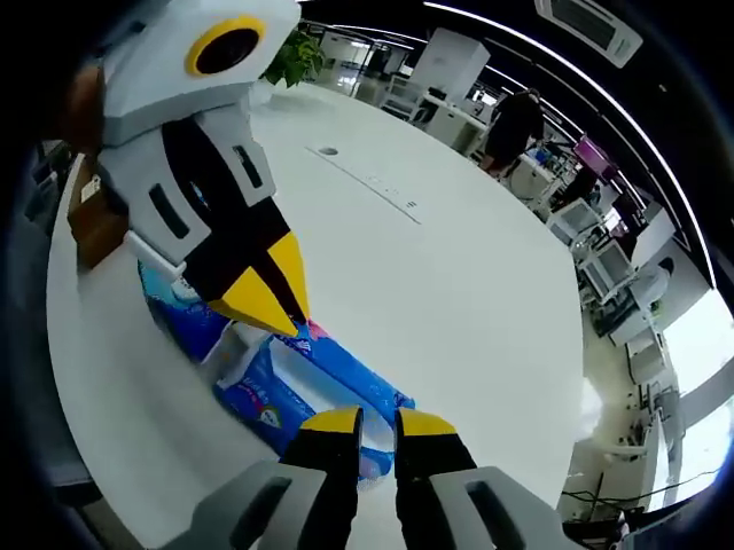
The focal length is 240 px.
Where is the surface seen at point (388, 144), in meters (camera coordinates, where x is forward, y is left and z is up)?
(0.563, -0.028, 0.405)

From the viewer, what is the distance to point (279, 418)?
123mm

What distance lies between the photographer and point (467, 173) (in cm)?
66.0

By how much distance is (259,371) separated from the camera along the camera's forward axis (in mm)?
136

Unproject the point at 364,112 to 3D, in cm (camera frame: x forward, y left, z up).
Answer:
(72.8, 5.1, 69.1)

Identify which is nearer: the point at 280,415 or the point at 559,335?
the point at 280,415

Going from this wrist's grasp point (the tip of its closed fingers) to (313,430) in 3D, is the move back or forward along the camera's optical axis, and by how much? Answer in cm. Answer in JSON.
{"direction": "back", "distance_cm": 5.0}

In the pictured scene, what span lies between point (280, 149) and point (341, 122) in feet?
1.017

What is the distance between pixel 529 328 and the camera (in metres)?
0.346

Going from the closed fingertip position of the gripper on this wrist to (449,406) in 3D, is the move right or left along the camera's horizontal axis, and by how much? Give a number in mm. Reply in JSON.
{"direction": "right", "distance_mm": 63}

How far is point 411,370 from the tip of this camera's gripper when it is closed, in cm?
11.2

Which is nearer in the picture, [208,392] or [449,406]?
[208,392]

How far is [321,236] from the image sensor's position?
0.293 metres

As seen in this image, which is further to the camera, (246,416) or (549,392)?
(549,392)

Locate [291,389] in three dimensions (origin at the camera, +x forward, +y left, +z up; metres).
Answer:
(0.132, 0.052, -0.057)

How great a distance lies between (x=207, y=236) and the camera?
7.7cm

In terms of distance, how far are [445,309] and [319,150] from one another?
399mm

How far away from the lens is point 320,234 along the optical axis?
0.295 meters

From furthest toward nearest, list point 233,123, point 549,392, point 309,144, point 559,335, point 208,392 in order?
point 309,144 → point 559,335 → point 549,392 → point 208,392 → point 233,123

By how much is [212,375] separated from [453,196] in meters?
0.552

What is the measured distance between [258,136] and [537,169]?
2591 millimetres

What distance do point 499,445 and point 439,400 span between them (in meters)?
0.101

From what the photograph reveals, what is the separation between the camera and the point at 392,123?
2.439 ft

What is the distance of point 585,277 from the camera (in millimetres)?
1774

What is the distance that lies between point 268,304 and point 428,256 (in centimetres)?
27.8

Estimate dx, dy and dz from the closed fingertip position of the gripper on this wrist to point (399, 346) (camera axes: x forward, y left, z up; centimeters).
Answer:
(11.9, -1.2, 0.2)

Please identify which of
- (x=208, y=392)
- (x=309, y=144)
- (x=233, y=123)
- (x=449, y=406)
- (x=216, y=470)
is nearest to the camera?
(x=233, y=123)
